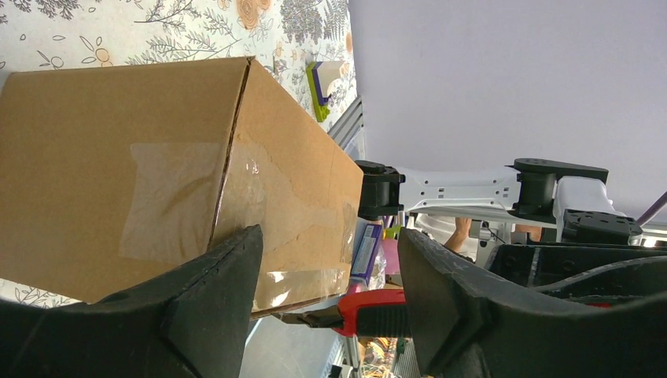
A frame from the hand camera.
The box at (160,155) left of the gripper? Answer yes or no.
yes
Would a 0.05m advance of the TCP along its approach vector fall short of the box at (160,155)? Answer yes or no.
no
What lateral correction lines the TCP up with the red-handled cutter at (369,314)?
right by 0.018m
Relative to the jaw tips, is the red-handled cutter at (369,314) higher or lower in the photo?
lower
